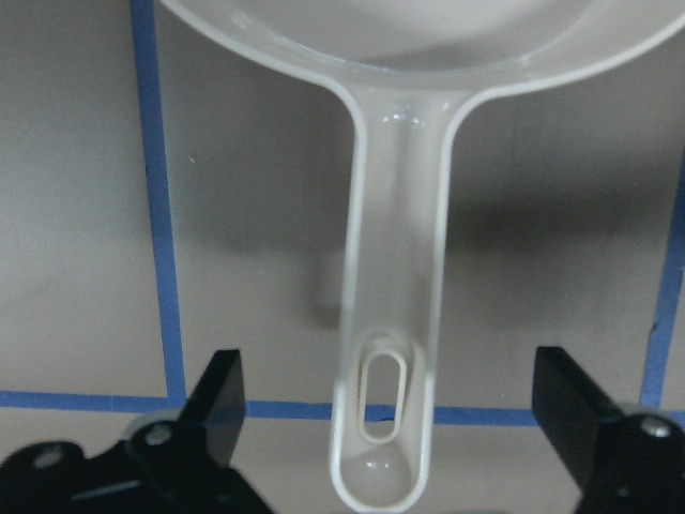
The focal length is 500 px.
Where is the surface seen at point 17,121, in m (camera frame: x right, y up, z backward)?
(-0.150, 0.061, -0.225)

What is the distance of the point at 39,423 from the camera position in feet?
0.82

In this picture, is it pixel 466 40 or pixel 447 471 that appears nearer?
pixel 466 40

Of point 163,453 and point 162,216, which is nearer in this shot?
point 163,453

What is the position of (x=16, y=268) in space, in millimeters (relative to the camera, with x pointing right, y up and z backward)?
(-158, -6, -236)

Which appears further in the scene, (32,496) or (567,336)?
(567,336)

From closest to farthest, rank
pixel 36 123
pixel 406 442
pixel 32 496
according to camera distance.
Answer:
pixel 32 496 → pixel 406 442 → pixel 36 123

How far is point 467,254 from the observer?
226 mm

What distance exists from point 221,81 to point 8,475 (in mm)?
173

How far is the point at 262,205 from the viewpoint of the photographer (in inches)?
8.92

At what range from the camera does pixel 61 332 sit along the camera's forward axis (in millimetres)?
241

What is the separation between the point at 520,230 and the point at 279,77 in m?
0.13

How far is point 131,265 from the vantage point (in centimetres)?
23.4

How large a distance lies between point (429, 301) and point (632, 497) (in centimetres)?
11.5

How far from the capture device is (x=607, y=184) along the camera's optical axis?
0.22 meters

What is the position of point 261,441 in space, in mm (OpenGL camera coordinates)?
(-42, -92, -244)

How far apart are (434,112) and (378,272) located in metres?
0.07

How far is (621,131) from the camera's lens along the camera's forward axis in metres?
0.21

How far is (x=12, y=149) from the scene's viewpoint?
22.7 centimetres

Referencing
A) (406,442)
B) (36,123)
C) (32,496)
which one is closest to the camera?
(32,496)

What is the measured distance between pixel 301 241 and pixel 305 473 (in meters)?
0.12

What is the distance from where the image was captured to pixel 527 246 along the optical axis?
22.5 centimetres

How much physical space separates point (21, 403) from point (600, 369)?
0.28 meters
